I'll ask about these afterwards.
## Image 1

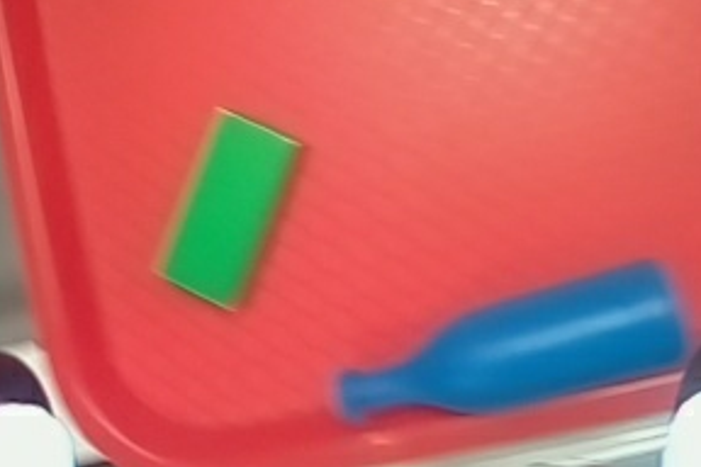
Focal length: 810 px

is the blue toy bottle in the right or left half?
right
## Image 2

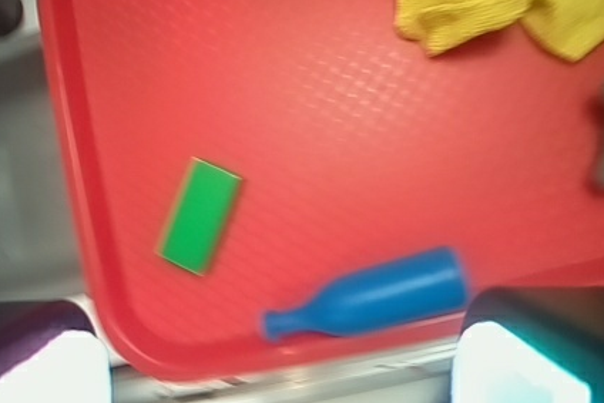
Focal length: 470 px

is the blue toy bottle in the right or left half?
right
